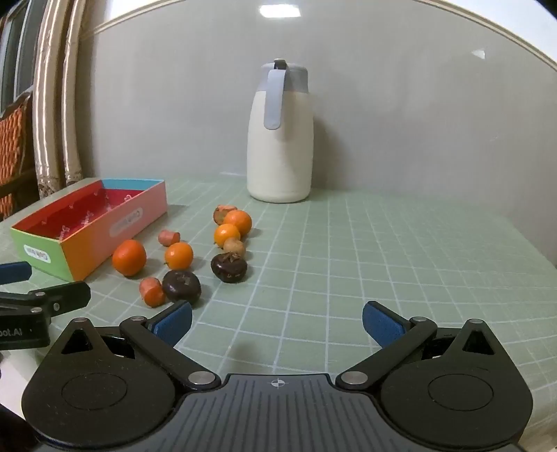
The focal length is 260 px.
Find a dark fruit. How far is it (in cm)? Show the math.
Location: (229, 267)
Edge pixels: (211, 267), (247, 267)
Size in the image = 247 - 211 = 36 px
Physical size ≈ 3.8 cm
Distance = focal length × physical size / size in the image = 260 × 3.8 / 36 = 27.4 cm
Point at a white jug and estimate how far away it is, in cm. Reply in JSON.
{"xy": [281, 120], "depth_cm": 37.2}
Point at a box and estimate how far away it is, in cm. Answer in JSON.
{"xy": [72, 248], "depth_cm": 22.3}
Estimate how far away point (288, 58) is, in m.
0.485
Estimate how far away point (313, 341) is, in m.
0.198
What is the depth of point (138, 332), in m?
0.074
